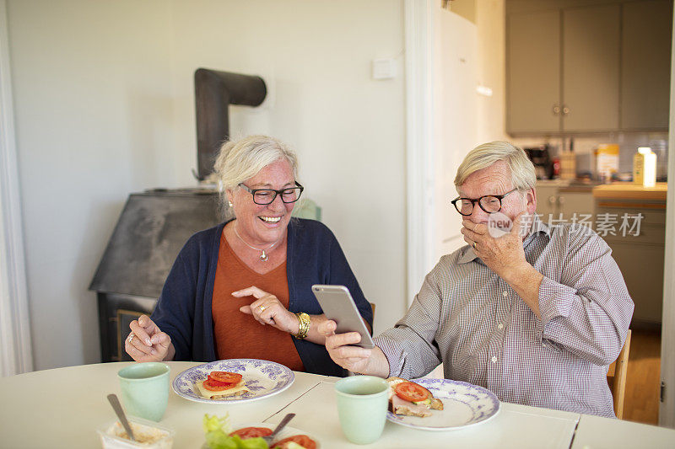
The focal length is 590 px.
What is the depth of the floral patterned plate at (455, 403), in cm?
116.3
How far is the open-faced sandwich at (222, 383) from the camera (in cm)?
126.8
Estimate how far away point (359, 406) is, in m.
1.004
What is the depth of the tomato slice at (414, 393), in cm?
117.8
